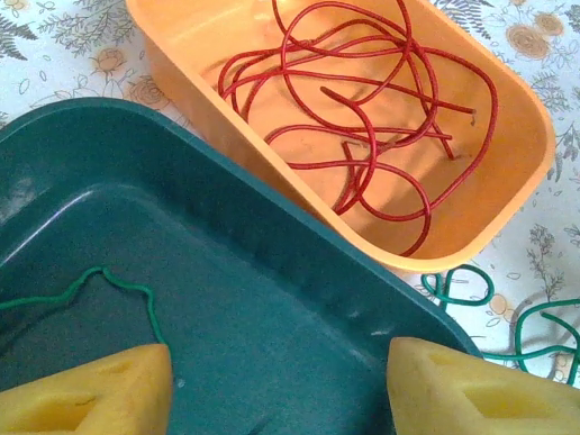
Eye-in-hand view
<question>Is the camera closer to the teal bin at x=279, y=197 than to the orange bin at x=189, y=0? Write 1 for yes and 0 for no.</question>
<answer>1</answer>
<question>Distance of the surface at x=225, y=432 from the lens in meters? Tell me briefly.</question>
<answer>The camera sees the surface at x=225, y=432 at a depth of 0.208 metres.</answer>
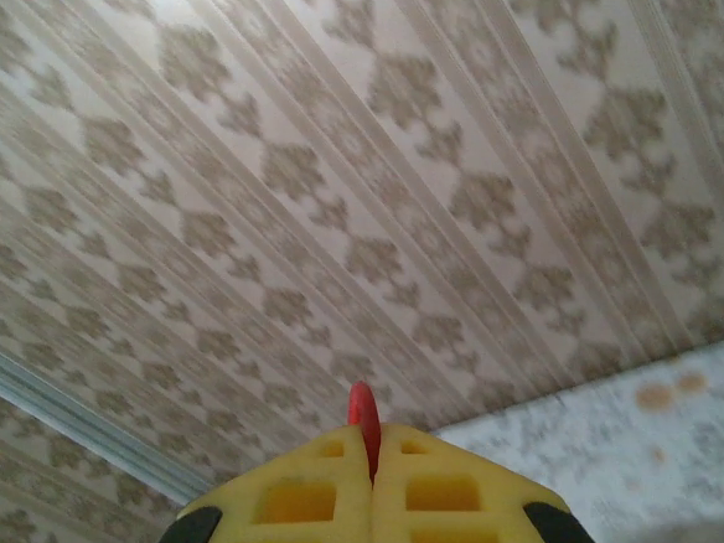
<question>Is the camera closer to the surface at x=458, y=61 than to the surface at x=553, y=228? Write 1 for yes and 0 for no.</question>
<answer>1</answer>
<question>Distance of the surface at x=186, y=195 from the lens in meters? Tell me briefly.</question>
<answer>The camera sees the surface at x=186, y=195 at a depth of 0.533 metres.</answer>
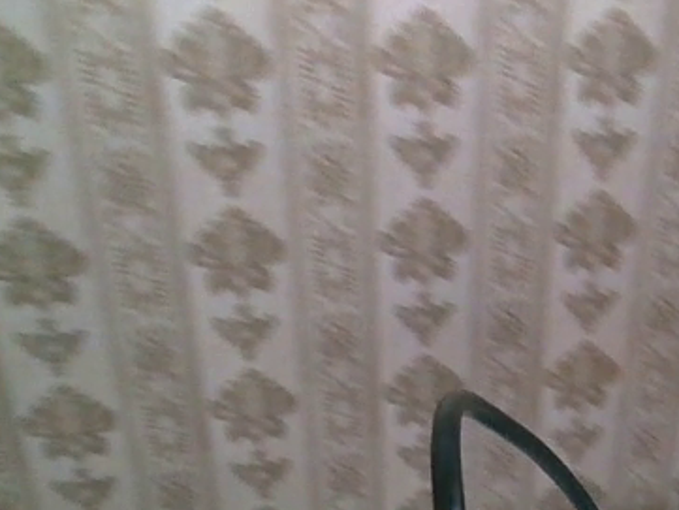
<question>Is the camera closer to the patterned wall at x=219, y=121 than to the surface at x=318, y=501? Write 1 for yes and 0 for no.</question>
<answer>1</answer>
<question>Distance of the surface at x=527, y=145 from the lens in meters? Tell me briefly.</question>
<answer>The camera sees the surface at x=527, y=145 at a depth of 0.545 metres.</answer>
